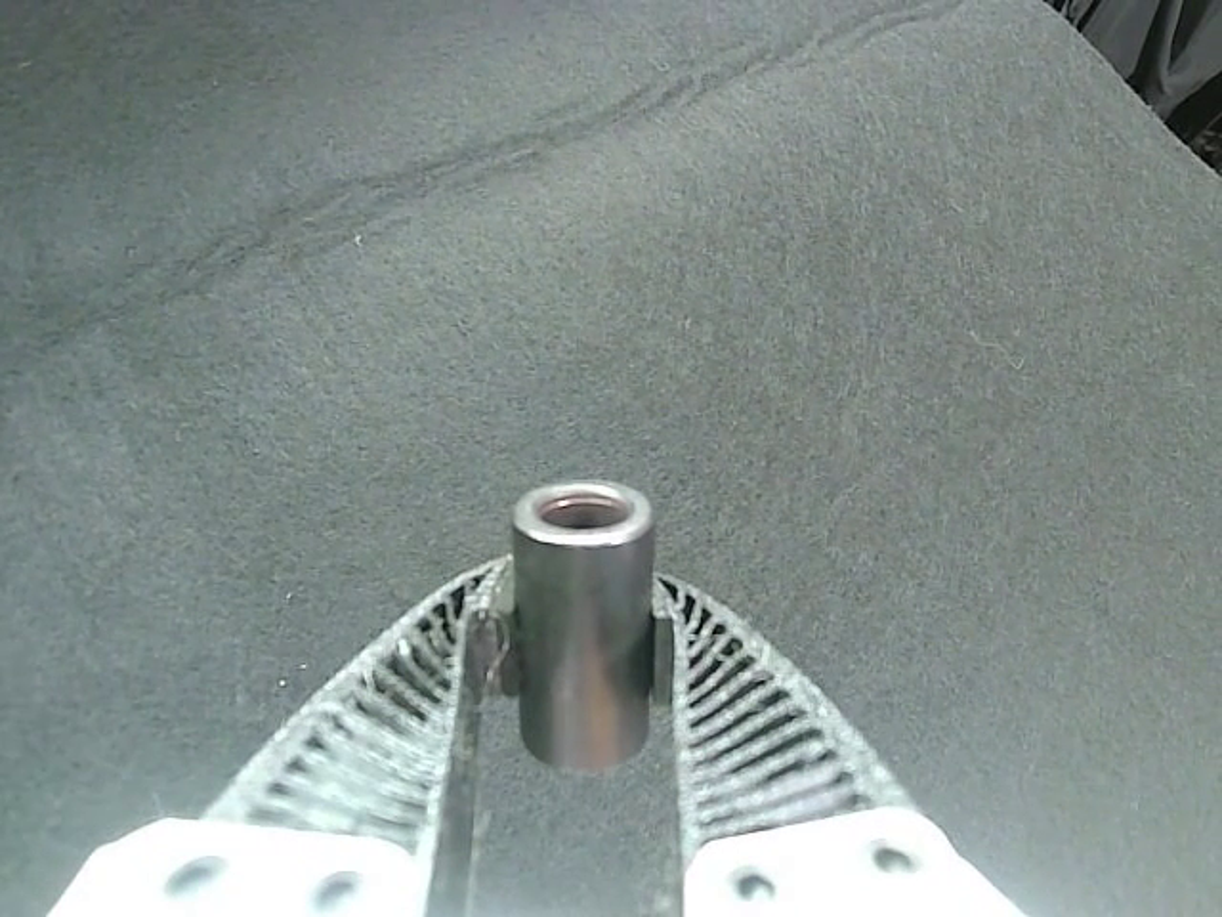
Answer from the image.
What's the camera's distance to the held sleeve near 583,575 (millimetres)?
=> I'd say 116 millimetres.
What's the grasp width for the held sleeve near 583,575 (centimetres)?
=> Just about 1.9 centimetres.
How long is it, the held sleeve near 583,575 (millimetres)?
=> Estimated 42 millimetres.
